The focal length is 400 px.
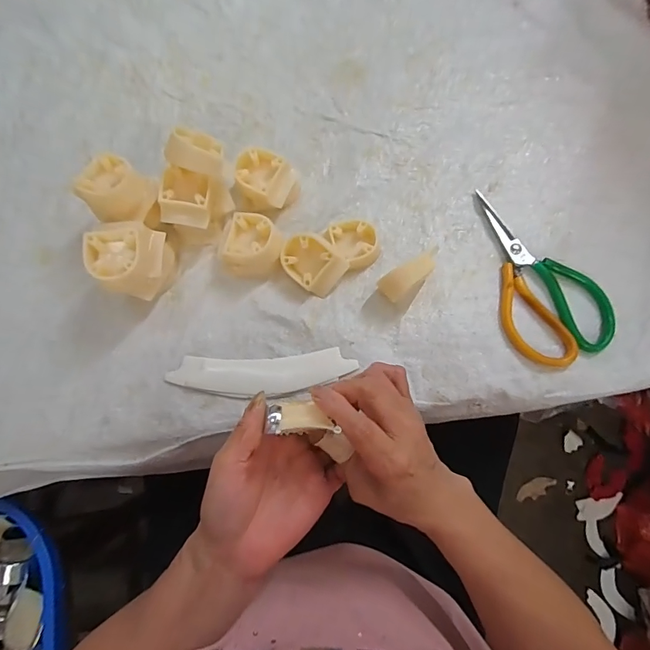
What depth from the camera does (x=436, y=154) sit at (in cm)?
44.9

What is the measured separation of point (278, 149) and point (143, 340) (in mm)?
252

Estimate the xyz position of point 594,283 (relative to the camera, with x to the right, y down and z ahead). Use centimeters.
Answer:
(26.3, -4.0, 39.4)

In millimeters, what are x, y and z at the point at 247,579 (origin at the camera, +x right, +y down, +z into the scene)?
(-50, 166, 264)

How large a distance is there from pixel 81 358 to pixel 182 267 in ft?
0.424

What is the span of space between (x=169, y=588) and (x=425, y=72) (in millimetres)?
573

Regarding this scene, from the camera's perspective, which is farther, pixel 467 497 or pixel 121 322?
pixel 121 322

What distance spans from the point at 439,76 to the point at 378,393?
41.6cm

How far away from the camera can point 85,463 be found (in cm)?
36.8

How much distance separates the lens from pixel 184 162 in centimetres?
36.3

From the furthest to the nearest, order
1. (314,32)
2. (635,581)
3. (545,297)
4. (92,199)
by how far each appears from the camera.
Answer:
1. (635,581)
2. (314,32)
3. (545,297)
4. (92,199)

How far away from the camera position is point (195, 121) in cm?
46.5

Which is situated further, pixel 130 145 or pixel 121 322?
pixel 130 145

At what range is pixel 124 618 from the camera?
0.283 m

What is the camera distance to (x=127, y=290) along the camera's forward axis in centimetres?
35.3

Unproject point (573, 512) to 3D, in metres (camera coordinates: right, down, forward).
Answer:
(0.621, 0.468, 1.008)

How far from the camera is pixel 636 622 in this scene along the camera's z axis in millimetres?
922

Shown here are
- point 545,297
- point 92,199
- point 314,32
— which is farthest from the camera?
point 314,32

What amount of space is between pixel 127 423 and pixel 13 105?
0.407m

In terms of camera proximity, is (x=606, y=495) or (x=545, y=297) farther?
(x=606, y=495)

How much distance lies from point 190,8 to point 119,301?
39.5cm

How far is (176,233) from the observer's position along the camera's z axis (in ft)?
1.376

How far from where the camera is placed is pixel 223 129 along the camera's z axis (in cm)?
45.8
